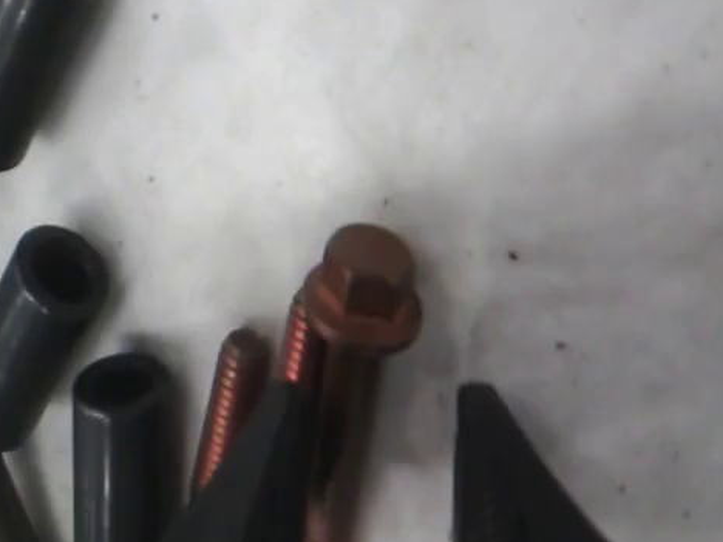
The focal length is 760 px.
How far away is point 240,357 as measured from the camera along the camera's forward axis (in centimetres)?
11.8

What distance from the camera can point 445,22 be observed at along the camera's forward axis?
0.098 metres

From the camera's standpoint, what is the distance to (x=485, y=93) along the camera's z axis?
99 millimetres

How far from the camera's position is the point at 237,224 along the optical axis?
119 millimetres

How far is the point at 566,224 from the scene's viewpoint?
0.102 meters

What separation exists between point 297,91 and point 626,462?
0.233 feet

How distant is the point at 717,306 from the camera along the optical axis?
99mm

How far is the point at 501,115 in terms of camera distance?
0.100 meters

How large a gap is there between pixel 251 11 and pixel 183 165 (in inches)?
1.05

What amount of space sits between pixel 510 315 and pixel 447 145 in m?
0.026

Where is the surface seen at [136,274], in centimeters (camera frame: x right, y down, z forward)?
(-3.7, 0.0, 12.9)

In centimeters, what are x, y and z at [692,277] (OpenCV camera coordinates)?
(4.3, 0.1, 9.9)

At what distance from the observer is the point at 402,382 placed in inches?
4.64

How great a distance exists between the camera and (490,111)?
10.0 centimetres

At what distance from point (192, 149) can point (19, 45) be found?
2.8cm

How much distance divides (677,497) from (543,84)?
0.062 meters

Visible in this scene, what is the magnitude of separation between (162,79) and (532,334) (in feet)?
0.218

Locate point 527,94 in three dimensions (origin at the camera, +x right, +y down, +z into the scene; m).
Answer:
(0.022, -0.023, 0.098)
